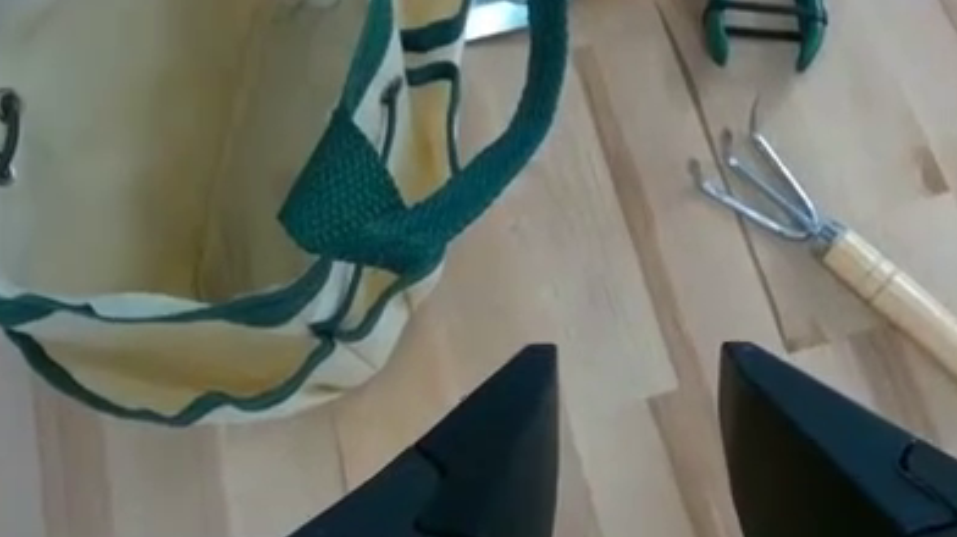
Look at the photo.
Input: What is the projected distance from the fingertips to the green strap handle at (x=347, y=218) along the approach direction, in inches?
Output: The green strap handle at (x=347, y=218): 2.5 in.
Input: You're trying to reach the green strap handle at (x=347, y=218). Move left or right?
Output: Looks like left.
